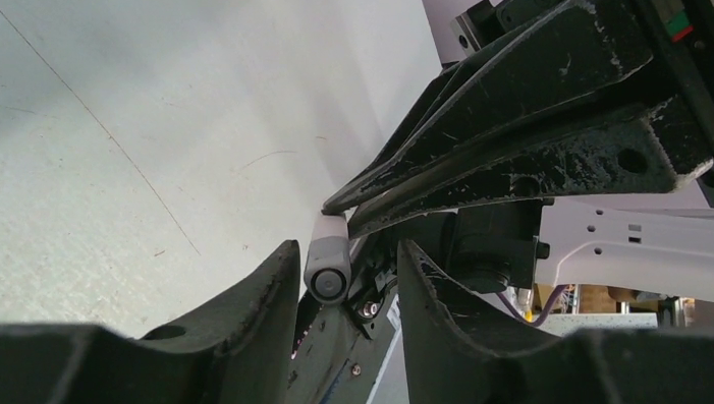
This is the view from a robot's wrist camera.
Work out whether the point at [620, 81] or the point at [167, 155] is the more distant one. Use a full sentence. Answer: From the camera's viewpoint, the farther of the point at [620, 81] and the point at [167, 155] is the point at [167, 155].
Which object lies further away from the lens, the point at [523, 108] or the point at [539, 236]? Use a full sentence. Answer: When the point at [523, 108] and the point at [539, 236] are compared by camera distance, the farther is the point at [539, 236].
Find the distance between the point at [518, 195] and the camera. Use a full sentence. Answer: From where the picture was taken, the point at [518, 195] is about 13.8 cm away.
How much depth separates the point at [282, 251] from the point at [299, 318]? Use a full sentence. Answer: Relative to the camera, the point at [299, 318] is deeper than the point at [282, 251] by 21.4 cm.
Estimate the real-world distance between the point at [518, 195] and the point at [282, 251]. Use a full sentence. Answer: The Euclidean distance from the point at [518, 195] to the point at [282, 251] measures 7.5 cm.
